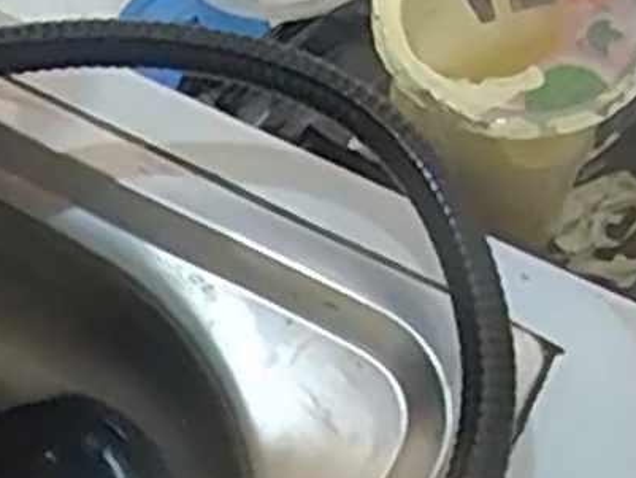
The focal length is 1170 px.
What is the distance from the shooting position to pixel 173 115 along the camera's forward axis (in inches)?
15.66

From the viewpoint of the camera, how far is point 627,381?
0.360 metres

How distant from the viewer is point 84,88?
400mm

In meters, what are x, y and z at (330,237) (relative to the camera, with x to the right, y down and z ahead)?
(0.004, -0.001, 0.376)

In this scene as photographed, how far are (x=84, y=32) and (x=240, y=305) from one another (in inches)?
3.92

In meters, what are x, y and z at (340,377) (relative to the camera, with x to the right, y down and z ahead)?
(0.007, 0.043, 0.362)

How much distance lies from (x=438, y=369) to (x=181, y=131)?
119 millimetres

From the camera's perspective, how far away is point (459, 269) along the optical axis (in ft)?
1.044

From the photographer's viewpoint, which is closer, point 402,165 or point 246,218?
point 402,165

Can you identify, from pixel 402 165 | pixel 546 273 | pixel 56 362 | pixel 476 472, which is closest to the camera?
pixel 476 472

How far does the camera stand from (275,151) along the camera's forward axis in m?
0.390

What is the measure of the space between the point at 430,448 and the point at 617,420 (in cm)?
5.7

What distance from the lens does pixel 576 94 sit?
379mm

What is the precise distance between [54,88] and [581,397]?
202mm

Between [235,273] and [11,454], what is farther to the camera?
[11,454]

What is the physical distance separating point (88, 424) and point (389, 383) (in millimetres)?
155

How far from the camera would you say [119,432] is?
456mm

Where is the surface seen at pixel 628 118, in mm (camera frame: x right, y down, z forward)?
(135, -52, 514)

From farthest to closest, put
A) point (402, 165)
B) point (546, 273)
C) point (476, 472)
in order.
point (546, 273)
point (402, 165)
point (476, 472)

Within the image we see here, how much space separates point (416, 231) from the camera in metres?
0.377

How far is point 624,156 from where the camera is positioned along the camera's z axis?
1.722ft

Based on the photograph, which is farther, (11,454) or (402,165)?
(11,454)

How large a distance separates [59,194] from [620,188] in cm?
26.6
